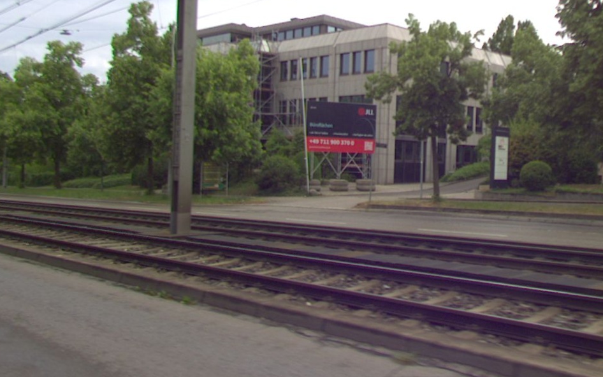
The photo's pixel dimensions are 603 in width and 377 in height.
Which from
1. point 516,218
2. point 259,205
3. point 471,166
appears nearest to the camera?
point 516,218

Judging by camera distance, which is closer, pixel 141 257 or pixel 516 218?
pixel 141 257

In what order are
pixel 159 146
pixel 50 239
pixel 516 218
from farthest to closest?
pixel 159 146
pixel 516 218
pixel 50 239

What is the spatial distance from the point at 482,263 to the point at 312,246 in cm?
401

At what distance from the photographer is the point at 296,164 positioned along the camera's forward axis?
43.5 metres

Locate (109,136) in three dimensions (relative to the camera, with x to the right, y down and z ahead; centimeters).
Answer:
(-1102, -302, 3961)

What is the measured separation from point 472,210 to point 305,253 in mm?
15143

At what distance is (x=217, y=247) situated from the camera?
38.6 feet

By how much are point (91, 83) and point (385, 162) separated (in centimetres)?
2581

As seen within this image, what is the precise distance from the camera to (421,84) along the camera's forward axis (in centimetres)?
2320

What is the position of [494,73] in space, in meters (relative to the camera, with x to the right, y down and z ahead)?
(7.98, -4.62, 25.39)

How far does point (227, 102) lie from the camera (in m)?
36.0

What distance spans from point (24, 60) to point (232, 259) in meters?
56.2

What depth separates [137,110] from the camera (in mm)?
39350

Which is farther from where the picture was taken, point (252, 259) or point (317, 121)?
point (317, 121)

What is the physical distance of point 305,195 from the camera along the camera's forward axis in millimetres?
38118

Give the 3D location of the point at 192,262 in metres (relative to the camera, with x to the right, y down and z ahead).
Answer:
(-1.81, 1.22, 11.43)

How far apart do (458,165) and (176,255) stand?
4236cm

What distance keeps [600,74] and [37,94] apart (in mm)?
44605

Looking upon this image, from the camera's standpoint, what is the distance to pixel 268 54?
178 ft

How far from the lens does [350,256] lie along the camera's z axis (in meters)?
10.3

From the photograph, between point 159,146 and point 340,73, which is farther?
point 340,73

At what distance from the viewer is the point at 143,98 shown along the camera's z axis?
41128 millimetres
